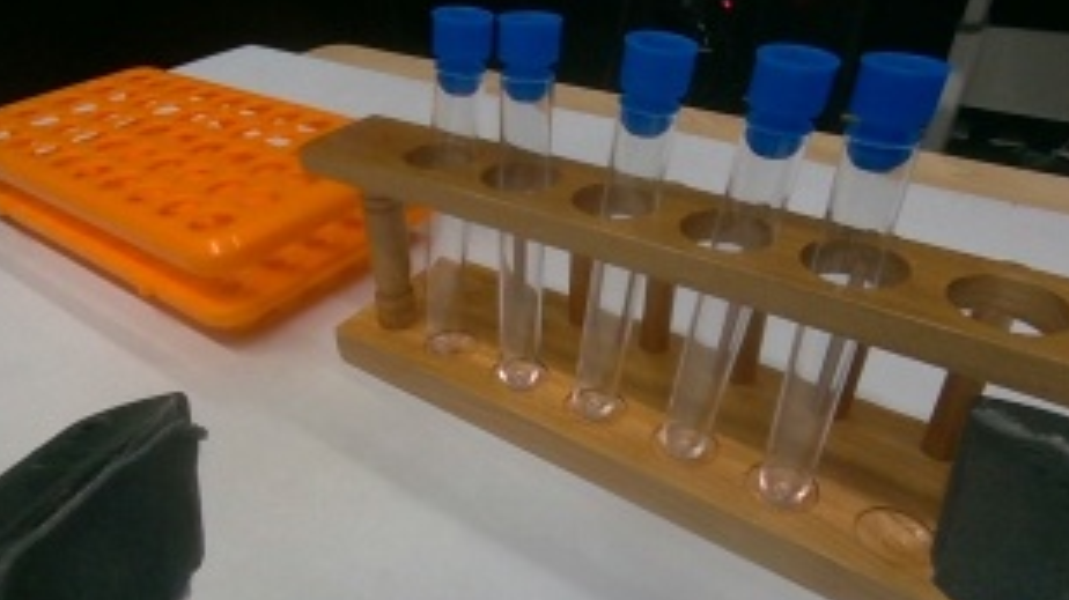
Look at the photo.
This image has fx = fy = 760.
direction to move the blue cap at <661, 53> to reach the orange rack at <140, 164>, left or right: left
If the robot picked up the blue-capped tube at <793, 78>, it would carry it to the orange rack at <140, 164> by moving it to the left in the frame.
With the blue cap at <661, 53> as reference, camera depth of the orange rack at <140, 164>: farther.
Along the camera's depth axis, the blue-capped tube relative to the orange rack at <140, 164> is closer.
